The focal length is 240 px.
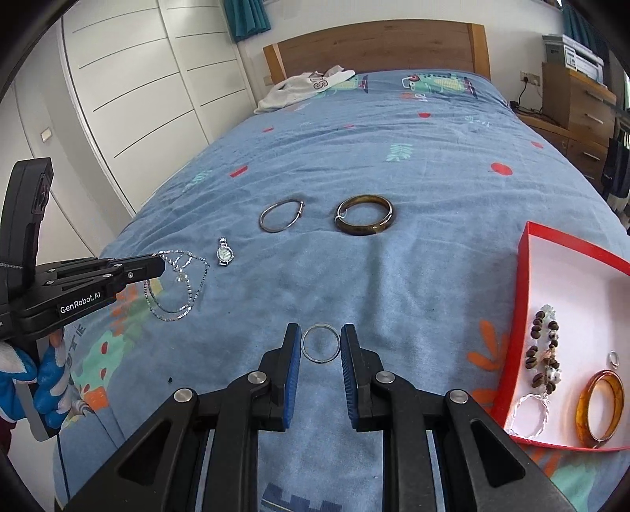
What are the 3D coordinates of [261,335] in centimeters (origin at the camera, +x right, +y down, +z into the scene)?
(-5.6, 6.3, 22.0)

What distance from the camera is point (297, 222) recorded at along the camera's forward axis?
0.322m

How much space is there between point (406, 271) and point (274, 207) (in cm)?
22.9

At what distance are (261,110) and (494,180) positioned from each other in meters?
1.323

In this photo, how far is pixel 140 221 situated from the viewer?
1.842 ft

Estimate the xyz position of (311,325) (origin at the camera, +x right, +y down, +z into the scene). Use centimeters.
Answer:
(-0.8, 5.0, 21.2)

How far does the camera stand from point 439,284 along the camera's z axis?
20.5 cm

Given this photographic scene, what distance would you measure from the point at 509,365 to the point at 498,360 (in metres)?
0.015

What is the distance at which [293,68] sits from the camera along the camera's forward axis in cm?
132.9

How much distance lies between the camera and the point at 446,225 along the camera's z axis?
0.255m

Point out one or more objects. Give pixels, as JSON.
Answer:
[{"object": "small silver ring", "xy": [613, 358]}, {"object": "thin silver ring-shaped band", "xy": [319, 343]}, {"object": "silver chain necklace", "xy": [176, 284]}, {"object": "brown bead bracelet", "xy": [545, 355]}, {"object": "white twisted bracelet", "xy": [529, 416]}, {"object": "amber bangle", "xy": [600, 410]}]

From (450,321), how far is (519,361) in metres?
0.072

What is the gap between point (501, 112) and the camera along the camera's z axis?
61.5 cm

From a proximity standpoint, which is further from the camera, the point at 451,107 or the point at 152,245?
the point at 451,107

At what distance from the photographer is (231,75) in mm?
1350

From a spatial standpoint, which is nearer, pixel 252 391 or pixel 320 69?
pixel 252 391

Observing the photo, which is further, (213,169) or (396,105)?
(396,105)

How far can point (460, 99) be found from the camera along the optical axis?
0.727 m
